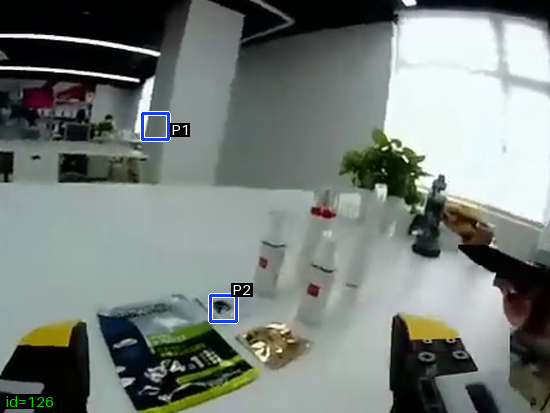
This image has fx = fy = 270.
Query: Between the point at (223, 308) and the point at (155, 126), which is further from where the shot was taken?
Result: The point at (155, 126).
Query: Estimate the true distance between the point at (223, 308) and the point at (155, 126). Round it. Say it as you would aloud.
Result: Two hundred seventy-six centimetres.
